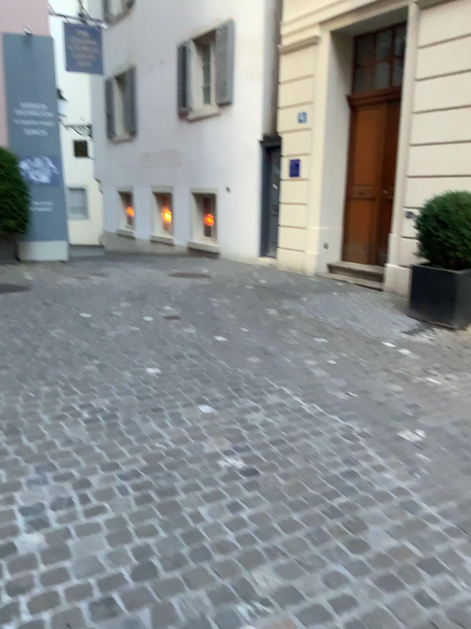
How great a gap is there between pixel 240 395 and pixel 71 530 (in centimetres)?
161

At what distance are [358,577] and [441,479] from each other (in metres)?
0.97

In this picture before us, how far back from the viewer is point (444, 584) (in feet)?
6.02

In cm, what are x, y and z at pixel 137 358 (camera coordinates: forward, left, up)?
(388, 72, -38)

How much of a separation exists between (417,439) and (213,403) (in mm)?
1213

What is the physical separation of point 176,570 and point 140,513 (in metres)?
0.35

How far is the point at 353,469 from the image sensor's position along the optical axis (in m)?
2.58

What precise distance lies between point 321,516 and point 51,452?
4.29 feet

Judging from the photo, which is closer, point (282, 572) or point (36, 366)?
point (282, 572)

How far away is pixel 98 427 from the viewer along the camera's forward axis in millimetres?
2803

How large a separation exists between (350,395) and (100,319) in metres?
2.42

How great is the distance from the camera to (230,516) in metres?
2.10

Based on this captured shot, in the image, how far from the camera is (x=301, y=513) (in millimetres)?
2182

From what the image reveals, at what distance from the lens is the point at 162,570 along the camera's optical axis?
1797 mm

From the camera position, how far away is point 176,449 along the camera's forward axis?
2623 millimetres

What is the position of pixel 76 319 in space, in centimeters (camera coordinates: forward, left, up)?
(473, 144, -11)

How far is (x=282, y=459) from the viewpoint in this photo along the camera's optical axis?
260 cm

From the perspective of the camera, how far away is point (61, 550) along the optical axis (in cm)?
184

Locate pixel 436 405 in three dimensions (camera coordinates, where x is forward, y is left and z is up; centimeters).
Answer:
(356, -138, -67)
